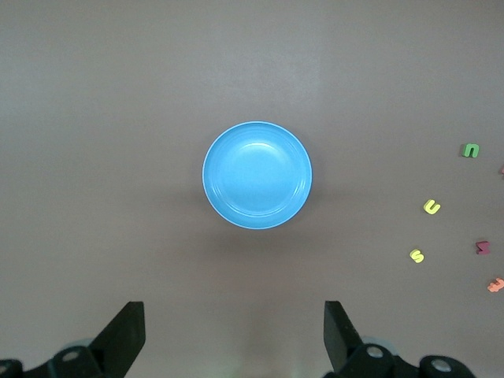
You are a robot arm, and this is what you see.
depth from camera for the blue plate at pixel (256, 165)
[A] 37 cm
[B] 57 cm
[B] 57 cm
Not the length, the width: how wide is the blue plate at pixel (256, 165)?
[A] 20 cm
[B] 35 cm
[A] 20 cm
